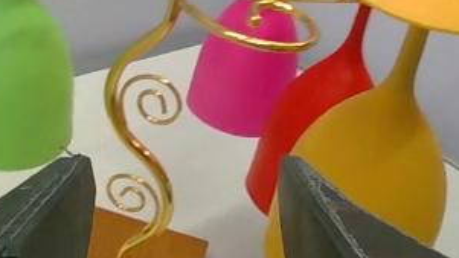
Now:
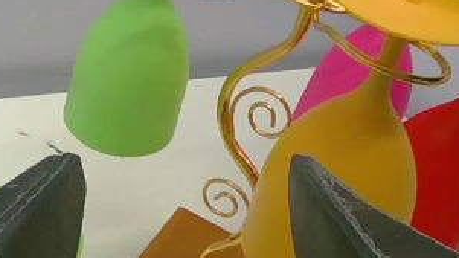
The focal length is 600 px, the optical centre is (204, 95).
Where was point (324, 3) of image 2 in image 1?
out of view
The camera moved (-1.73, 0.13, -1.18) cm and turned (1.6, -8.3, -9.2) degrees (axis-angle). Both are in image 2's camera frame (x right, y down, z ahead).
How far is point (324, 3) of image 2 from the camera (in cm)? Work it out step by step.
Same point in image 1: out of view, so can't triangulate
Depth by eye ≈ 34.4 cm
